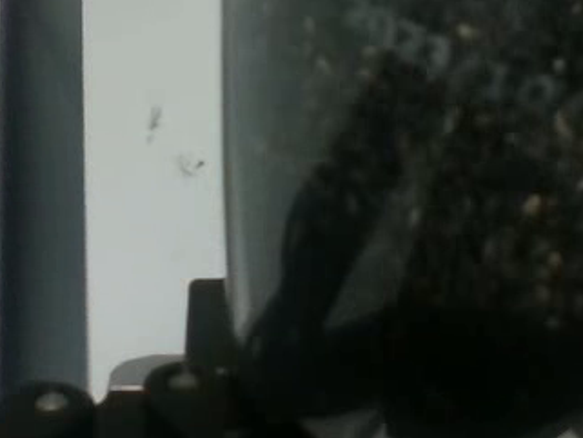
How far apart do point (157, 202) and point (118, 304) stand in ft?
0.15

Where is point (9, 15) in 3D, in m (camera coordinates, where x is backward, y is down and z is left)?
(-0.746, -0.141, 0.196)

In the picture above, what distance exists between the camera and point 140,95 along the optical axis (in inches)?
20.08

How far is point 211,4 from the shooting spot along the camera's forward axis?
20.11 inches

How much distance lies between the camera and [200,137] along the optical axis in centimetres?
48.1

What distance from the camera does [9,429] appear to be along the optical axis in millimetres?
123

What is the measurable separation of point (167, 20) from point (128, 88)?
0.04 meters

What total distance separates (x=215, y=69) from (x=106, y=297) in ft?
0.37

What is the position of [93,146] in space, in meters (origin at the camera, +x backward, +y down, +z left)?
(-0.513, -0.034, 0.093)

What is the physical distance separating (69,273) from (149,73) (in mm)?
248

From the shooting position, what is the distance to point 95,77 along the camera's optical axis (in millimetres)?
531

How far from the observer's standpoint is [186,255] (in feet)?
1.51

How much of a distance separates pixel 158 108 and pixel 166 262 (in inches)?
3.13

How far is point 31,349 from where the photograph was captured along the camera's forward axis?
0.66 m

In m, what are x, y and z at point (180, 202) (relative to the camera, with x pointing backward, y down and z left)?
(-0.473, -0.007, 0.048)

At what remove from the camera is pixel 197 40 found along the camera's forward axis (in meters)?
0.51

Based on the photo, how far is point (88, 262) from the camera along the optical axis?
486 mm
